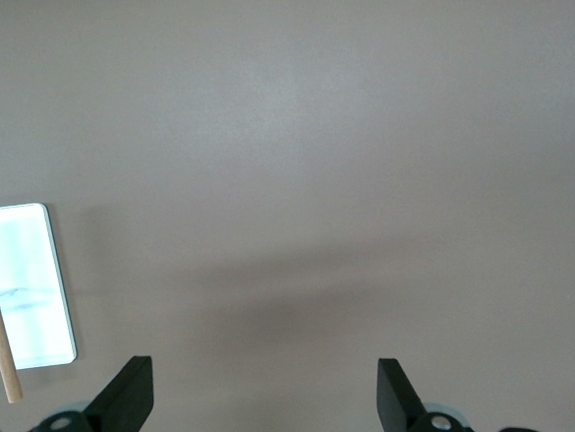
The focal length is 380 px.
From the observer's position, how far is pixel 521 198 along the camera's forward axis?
1.784 ft

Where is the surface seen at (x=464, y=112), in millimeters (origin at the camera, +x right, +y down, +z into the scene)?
(246, -144, 527)

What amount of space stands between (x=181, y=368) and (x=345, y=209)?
0.35 metres

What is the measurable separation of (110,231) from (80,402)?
27.5cm

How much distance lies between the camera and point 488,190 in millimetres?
542

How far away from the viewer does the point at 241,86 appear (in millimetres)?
520

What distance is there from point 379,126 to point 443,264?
0.728 ft

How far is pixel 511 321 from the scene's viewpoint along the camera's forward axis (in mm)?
569

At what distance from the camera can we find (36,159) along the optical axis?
20.97 inches

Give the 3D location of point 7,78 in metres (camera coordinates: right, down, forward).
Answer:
(-0.379, -0.186, 0.518)

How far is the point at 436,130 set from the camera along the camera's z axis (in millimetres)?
530

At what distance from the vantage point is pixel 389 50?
515 millimetres

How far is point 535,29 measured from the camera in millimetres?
511

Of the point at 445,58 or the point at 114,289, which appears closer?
the point at 445,58

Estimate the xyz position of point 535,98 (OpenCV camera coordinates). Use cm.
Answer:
(34.5, -16.3, 52.4)

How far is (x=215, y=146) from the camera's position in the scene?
53.1 centimetres

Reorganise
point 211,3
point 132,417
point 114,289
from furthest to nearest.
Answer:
point 114,289, point 211,3, point 132,417

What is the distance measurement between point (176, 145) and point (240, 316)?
10.38 inches

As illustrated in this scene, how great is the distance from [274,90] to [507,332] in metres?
0.50

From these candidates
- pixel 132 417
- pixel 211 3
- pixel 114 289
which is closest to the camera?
pixel 132 417

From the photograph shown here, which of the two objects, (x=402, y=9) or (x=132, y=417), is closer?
(x=132, y=417)

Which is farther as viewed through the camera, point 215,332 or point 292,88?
point 215,332

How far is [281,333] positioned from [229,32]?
430 mm
